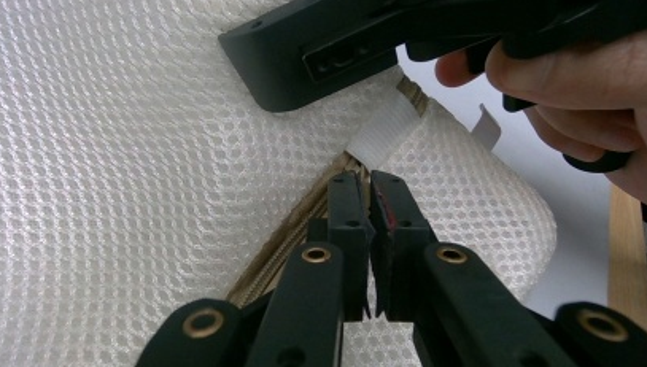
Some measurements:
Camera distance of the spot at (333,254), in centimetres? 7.0
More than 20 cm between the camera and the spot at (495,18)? no
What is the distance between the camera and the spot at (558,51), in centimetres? 8.4
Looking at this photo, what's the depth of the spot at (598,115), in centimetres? 11.0
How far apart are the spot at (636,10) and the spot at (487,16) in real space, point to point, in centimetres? 3.1
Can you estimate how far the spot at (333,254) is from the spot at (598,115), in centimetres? 10.3
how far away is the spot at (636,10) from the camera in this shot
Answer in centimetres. 7.4
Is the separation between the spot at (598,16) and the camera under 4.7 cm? no
